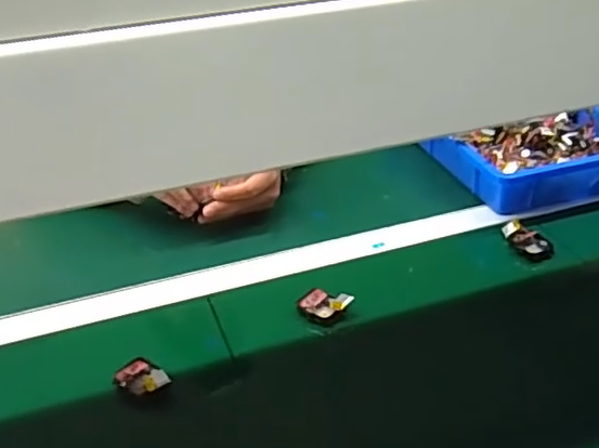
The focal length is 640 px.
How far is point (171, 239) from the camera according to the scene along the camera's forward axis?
79.1 centimetres

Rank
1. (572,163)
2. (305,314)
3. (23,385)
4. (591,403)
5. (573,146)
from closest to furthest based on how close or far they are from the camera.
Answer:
(305,314)
(23,385)
(572,163)
(573,146)
(591,403)

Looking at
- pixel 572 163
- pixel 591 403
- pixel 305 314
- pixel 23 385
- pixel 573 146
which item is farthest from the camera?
pixel 591 403

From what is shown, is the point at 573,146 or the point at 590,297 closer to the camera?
the point at 573,146

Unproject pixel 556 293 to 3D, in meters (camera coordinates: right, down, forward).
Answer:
(0.628, 0.171, 1.561)

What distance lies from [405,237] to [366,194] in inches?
4.17

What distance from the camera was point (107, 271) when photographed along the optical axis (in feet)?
2.510

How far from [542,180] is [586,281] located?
91.5 cm

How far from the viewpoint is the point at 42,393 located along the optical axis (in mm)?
739

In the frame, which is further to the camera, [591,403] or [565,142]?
[591,403]

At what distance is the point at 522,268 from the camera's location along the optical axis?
0.710 m

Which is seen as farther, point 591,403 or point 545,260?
point 591,403

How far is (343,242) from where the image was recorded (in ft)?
2.509

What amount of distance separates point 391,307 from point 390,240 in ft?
0.383

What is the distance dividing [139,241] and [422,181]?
14.85 inches

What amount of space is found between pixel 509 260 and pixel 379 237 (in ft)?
0.492

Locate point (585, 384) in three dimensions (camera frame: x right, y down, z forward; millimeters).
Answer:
(693, 390, 1543)

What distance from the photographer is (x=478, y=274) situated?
719 mm

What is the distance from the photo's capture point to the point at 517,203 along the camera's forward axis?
2.538 feet

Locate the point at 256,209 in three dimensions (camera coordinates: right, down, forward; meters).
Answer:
(-0.052, -0.018, 0.767)

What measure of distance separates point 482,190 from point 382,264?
0.177 m

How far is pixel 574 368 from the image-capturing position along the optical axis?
5.096 feet

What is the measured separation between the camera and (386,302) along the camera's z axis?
0.663 m
